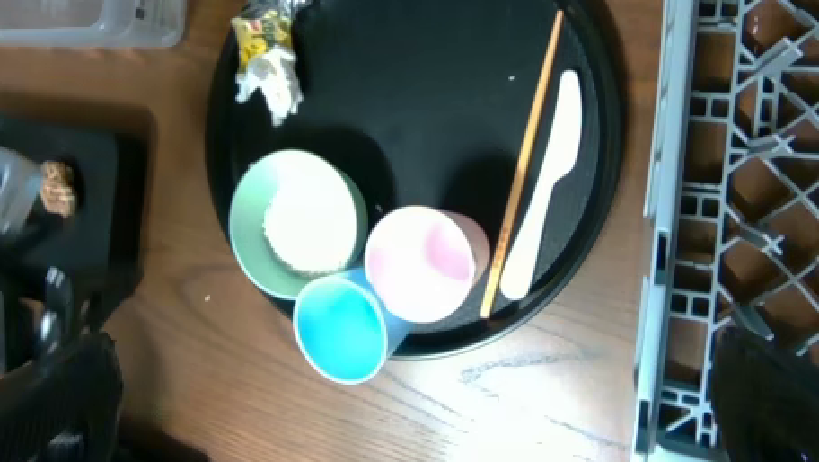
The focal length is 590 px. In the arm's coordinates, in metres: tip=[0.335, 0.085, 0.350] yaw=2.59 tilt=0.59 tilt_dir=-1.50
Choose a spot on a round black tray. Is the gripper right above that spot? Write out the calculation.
Round black tray: at (422, 35)
Going straight down, the gripper lands at: (593, 234)
Gap right in the picture ~ -0.133 m
Gap up in the picture ~ 0.159 m
Picture right, in the arm's axes = (cos(yaw), sin(yaw)) = (cos(2.59), sin(2.59)) = (-0.852, 0.524)
Picture up, in the arm's axes = (-sin(yaw), cos(yaw)) = (-0.524, -0.852)
Move = gap right * picture right + gap up * picture up = -0.133 * (-0.852, 0.524) + 0.159 * (-0.524, -0.852) = (0.030, -0.205) m
New position = tip + move = (0.335, 0.085) + (0.030, -0.205) = (0.365, -0.120) m
Length of the move = sqrt(0.030**2 + (-0.205)**2) = 0.207 m
Lined up (within 0.02 m)? 0.207 >= 0.02, so no
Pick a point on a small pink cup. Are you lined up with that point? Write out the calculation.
Small pink cup: at (426, 250)
Going straight down, the gripper lands at: (593, 234)
Gap right in the picture ~ -0.101 m
Gap up in the picture ~ -0.008 m
Picture right, in the arm's axes = (cos(yaw), sin(yaw)) = (cos(2.59), sin(2.59)) = (-0.852, 0.524)
Picture up, in the arm's axes = (-sin(yaw), cos(yaw)) = (-0.524, -0.852)
Move = gap right * picture right + gap up * picture up = -0.101 * (-0.852, 0.524) + (-0.008) * (-0.524, -0.852) = (0.090, -0.046) m
New position = tip + move = (0.335, 0.085) + (0.090, -0.046) = (0.425, 0.039) m
Length of the move = sqrt(0.090**2 + (-0.046)**2) = 0.101 m
Lined up (within 0.02 m)? 0.101 >= 0.02, so no
